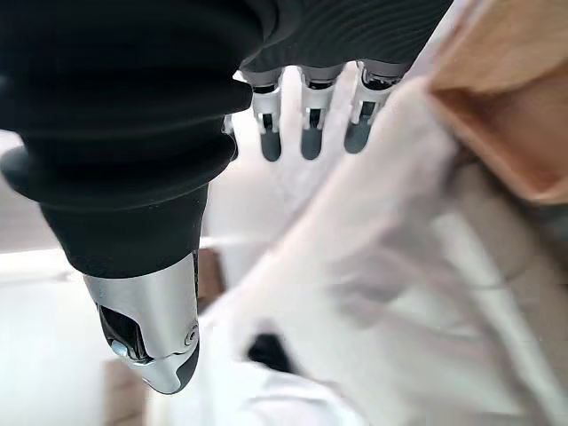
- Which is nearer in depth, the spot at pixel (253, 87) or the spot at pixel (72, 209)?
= spot at pixel (72, 209)
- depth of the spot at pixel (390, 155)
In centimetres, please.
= 47.4
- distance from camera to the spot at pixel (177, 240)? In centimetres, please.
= 6.2
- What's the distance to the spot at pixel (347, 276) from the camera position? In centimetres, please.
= 42.3
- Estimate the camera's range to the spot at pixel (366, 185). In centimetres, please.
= 46.5
